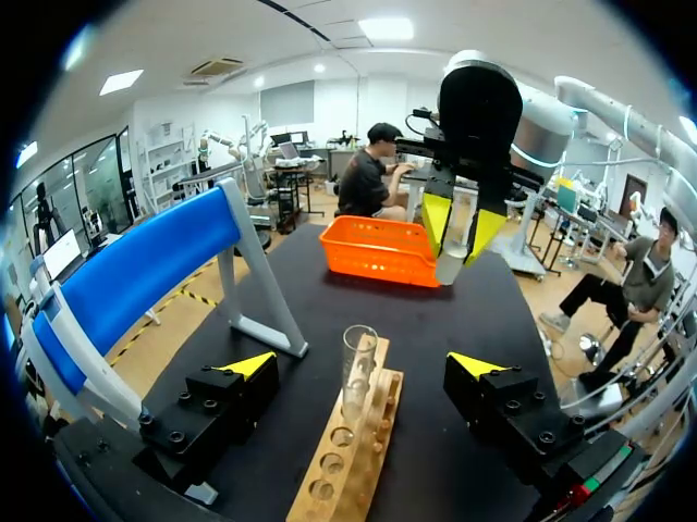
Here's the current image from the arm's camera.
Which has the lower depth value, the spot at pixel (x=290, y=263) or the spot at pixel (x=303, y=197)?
the spot at pixel (x=290, y=263)
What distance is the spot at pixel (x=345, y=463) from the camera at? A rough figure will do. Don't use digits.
one hundred fifty-four millimetres
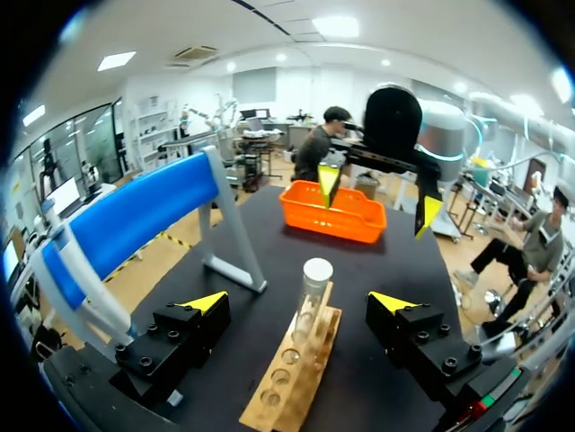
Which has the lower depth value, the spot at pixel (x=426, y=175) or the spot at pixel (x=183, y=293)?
the spot at pixel (x=426, y=175)
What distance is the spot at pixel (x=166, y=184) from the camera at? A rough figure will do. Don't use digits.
one hundred eighty-five millimetres
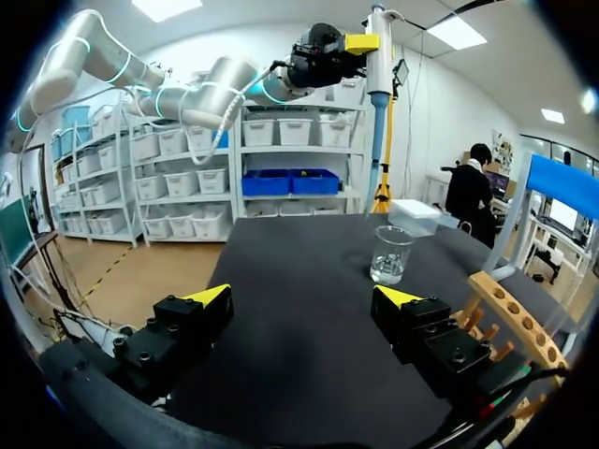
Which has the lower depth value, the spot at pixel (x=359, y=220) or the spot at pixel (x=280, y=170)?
the spot at pixel (x=359, y=220)
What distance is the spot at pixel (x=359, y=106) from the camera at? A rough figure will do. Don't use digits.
one thousand five hundred twenty millimetres
